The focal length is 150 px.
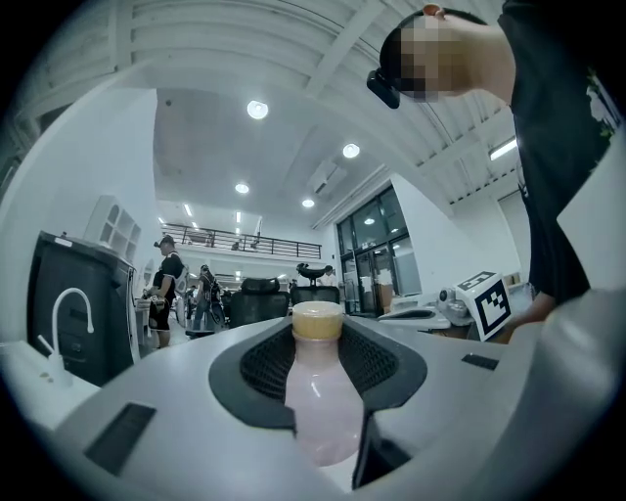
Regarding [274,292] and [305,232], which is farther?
[305,232]

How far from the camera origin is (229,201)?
5865mm

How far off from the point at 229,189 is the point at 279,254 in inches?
137.45

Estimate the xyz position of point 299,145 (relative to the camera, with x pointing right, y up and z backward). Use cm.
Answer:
(-45.1, 319.4, -398.0)

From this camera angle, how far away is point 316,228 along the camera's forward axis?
773.8cm

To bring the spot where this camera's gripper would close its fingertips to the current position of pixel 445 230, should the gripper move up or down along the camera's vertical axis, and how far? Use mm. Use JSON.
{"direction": "up", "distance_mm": 515}

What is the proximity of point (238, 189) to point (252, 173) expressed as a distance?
0.822 metres

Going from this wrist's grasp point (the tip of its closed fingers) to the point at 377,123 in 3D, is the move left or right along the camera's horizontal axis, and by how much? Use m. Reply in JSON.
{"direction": "right", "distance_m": 0.688}

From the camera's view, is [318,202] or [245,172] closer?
[245,172]

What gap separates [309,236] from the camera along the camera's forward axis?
7.513 m

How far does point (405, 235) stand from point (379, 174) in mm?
2307

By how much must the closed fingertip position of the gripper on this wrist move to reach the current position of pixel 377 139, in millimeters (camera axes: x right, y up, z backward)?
(650, 1206, -1161)

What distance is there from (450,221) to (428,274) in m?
1.451

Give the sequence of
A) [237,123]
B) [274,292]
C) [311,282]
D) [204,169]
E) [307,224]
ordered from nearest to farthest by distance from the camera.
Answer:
[274,292]
[311,282]
[237,123]
[204,169]
[307,224]

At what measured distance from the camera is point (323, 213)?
277.37 inches

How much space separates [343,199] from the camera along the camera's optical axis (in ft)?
19.120

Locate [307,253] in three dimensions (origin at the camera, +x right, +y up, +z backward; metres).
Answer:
(-0.329, -0.243, -7.054)

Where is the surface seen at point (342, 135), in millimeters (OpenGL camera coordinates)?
(284, 1140, -1252)

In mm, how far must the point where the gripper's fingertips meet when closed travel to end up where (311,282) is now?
1550

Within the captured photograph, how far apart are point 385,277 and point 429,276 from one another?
167.5cm

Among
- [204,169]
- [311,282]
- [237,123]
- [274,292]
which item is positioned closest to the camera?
[274,292]

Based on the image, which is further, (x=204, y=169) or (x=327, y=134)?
(x=204, y=169)

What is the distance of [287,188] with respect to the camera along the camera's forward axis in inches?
223.22

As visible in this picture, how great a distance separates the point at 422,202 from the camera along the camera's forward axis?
3.501 metres

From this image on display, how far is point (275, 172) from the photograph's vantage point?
492.2cm

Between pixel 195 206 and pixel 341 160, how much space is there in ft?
21.473

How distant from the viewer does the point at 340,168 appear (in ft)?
15.627
